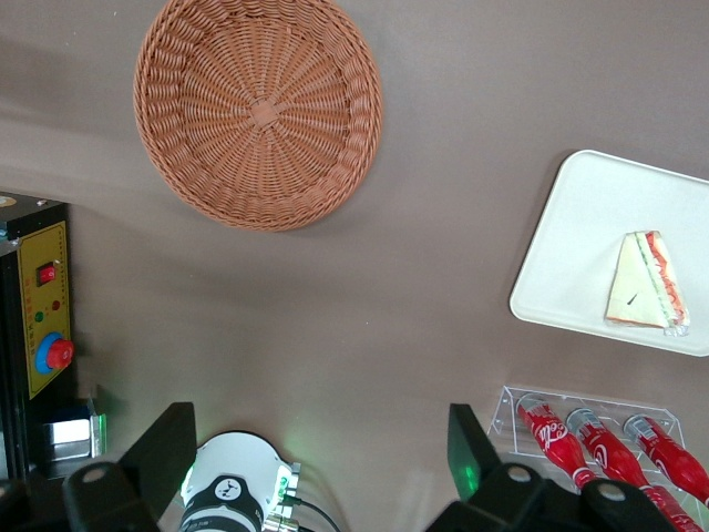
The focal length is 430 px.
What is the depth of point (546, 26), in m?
0.538
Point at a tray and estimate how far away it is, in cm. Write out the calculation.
Location: (606, 196)
Opposite edges: (607, 337), (643, 164)
Size in the image = √((643 - 607)² + (337 - 164)²) = 177 px
True size ≈ 27.2 cm
Distance from the camera = focal length × true size / size in the image = 430 × 27.2 / 177 = 66.1 cm
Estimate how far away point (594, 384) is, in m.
0.728
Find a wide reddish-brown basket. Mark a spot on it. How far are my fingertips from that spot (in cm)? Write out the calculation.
Where the fingertips would meet: at (325, 409), depth ≈ 16.3 cm
Wide reddish-brown basket: at (257, 102), depth ≈ 54.9 cm
Forward = object depth - fingertip depth = 54.9 - 16.3 = 38.6 cm
Right of the fingertips ≈ -11.6 cm
Down from the fingertips ≈ -26.9 cm
Total distance = √(forward² + right² + down²) = √(38.6² + (-11.6)² + (-26.9)²) = 48.5 cm
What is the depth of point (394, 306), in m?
0.666
